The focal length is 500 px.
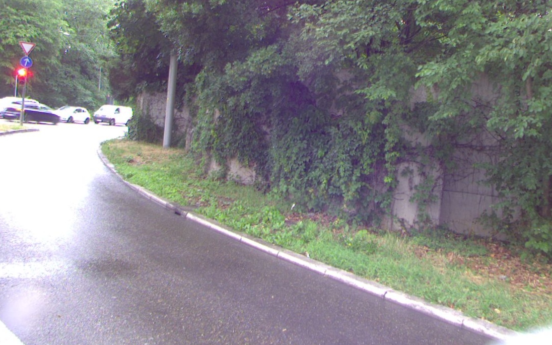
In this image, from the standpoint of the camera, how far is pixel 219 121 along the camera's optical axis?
1417 centimetres

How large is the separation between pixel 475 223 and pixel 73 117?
137ft

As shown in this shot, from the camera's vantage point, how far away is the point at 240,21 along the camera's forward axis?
928 centimetres

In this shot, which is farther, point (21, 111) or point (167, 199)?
point (21, 111)

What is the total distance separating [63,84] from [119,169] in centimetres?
5394

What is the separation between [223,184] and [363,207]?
5.13m

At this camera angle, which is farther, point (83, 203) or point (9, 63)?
point (9, 63)

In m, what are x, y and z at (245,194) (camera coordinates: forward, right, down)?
(11.53, -0.70, 0.48)

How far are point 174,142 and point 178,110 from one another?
1.58 metres

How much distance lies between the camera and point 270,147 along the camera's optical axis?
10794mm

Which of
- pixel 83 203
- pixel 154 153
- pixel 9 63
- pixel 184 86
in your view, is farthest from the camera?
pixel 9 63

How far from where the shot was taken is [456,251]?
7.84 metres

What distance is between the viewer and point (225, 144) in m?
13.9

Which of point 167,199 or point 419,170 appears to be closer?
point 419,170

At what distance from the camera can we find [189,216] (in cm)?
985

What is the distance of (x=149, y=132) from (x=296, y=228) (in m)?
18.2

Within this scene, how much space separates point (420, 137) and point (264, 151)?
506cm

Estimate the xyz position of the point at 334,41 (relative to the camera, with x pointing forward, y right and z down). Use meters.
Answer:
(6.96, 0.83, -1.80)

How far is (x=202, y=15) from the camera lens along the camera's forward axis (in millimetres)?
8795

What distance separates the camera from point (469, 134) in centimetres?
845

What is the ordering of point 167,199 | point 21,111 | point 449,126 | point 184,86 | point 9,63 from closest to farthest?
1. point 449,126
2. point 167,199
3. point 184,86
4. point 21,111
5. point 9,63

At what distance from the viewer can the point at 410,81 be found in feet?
24.9

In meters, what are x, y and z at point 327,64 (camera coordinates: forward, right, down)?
(7.80, 0.82, -1.66)
